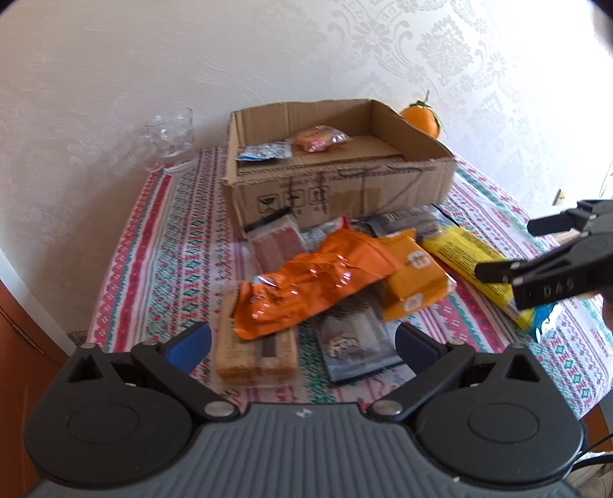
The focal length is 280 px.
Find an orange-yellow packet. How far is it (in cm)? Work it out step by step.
Position in the image: (349, 260)
Edges: (295, 256), (324, 309)
Span in pixels = sqrt((324 - 295)**2 + (309 - 256)**2) = 60 px
Actual span ~ 4.6 cm
Distance from the camera = focal length * actual span / span in pixels = 280 * 4.6 / 60 = 21.5 cm
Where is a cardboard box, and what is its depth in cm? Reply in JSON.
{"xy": [392, 166], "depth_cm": 25.5}
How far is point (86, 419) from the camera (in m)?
0.044
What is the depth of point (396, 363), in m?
0.181
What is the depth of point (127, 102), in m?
0.370
